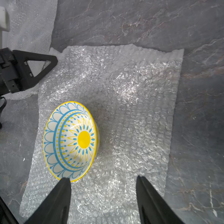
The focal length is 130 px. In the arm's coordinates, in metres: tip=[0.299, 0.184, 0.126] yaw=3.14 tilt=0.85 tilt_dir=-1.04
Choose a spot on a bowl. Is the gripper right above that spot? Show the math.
Bowl: at (70, 139)
Going straight down, the gripper lands at: (141, 164)
Error right in the image ≈ -0.133 m
Error up in the image ≈ 0.035 m
Image right, in the arm's axes = (cos(yaw), sin(yaw)) = (cos(3.14), sin(3.14)) = (-1.000, 0.002)
Image up, in the arm's axes = (-sin(yaw), cos(yaw)) = (-0.002, -1.000)
Move = error right × image right + error up × image up = -0.133 × (-1.000, 0.002) + 0.035 × (-0.002, -1.000) = (0.133, -0.035) m
Target = tip + move = (0.299, 0.184) + (0.133, -0.035) = (0.432, 0.149) m
Distance to move = √(0.133² + (-0.035)²) = 0.138 m
Lined up (within 0.02 m)? 0.138 ≥ 0.02, so no
